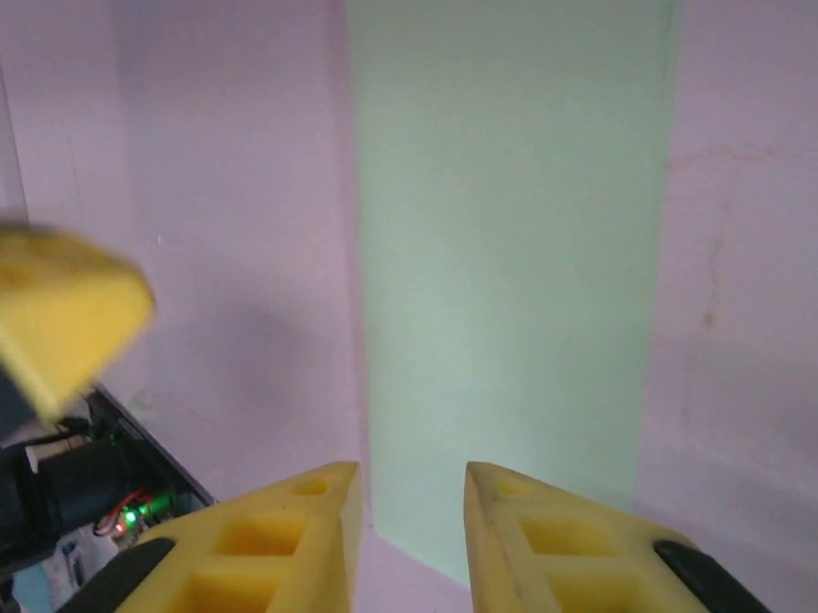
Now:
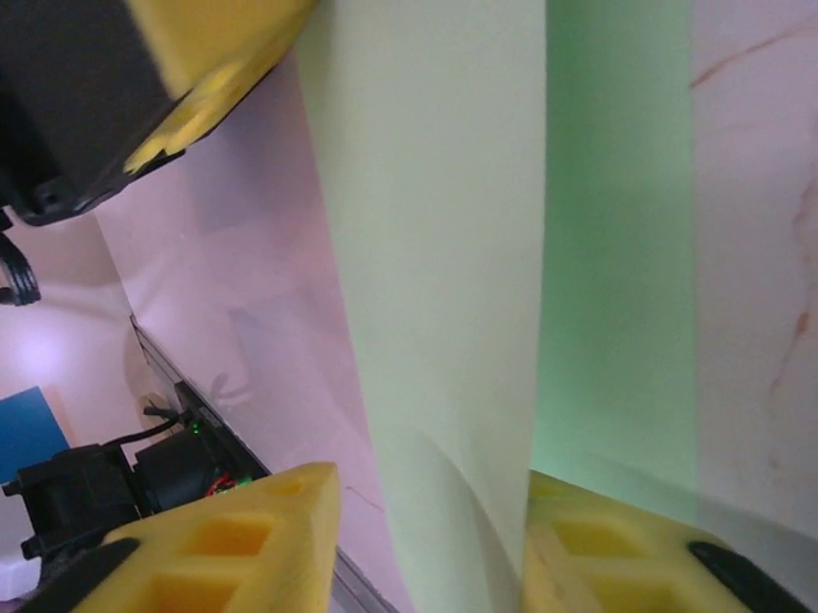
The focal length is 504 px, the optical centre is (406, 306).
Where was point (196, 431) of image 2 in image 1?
[113, 442]
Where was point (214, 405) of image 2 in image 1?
[135, 417]
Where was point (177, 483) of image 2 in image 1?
[84, 493]
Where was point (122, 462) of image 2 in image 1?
[21, 469]
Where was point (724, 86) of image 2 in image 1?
[675, 174]
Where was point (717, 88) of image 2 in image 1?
[671, 175]
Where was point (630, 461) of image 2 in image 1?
[587, 424]
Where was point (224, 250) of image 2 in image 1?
[212, 254]
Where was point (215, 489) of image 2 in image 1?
[124, 506]
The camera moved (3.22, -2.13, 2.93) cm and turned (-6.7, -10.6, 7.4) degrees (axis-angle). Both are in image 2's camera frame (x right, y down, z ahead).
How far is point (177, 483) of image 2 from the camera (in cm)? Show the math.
Match in image 1: (84, 493)
Lens distortion: small
Without the rotation = (84, 493) rotated by (6.7, 10.6, -7.4) degrees = (230, 445)
Parallax in x = 230 − 177 = 53 px
Pixels from centre = 230 − 406 = -176 px
Depth = (focal length × move right − pixels from centre × move ahead) / parallax = (504 × 3.22 − (-176) × 2.93) / 53 = (1622.88 − (-515.68)) / 53 = 2138.56 / 53 = 40.4 cm
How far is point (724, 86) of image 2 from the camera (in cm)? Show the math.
Match in image 1: (675, 174)
Lens distortion: small
Without the rotation = (675, 174) rotated by (6.7, 10.6, -7.4) degrees = (798, 40)
Parallax in x = 798 − 724 = 74 px
Pixels from centre = 798 − 406 = 392 px
Depth = (focal length × move right − pixels from centre × move ahead) / parallax = (504 × 3.22 − 392 × 2.93) / 74 = (1622.88 − 1148.56) / 74 = 474.32 / 74 = 6.4 cm
